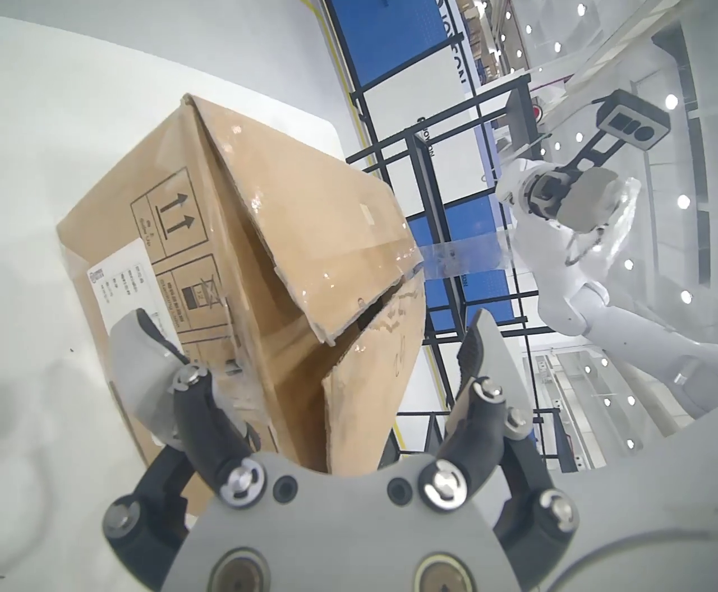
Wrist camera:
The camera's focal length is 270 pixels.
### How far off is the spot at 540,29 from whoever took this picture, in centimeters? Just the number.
324.6

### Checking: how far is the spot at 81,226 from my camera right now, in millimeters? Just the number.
158

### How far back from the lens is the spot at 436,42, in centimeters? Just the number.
223.2

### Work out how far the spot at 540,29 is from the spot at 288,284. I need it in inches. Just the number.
217.9

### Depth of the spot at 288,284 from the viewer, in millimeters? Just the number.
115

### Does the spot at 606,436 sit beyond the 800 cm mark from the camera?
no

